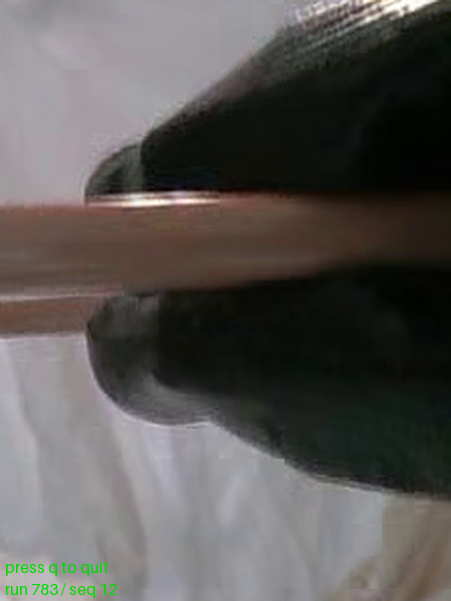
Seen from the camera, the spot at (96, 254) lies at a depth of 6.2 cm.
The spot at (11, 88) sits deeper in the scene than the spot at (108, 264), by 20.8 cm.
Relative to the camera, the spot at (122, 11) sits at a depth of 27.9 cm.
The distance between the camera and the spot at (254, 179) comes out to 6.4 cm.
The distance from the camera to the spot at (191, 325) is 6.6 cm.
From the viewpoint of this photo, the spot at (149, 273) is 6.3 cm away.
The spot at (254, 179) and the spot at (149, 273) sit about 1.1 cm from each other.
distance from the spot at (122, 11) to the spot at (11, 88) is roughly 4.6 cm
